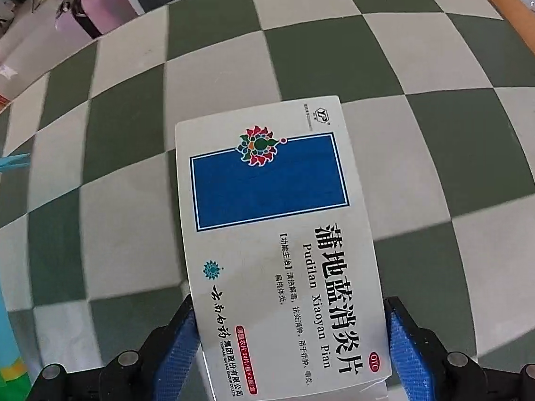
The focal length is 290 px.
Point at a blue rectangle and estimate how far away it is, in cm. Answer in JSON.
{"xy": [271, 187], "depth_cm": 10.9}
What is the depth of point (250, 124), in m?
0.115
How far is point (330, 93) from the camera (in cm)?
16.1
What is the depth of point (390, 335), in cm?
9.7
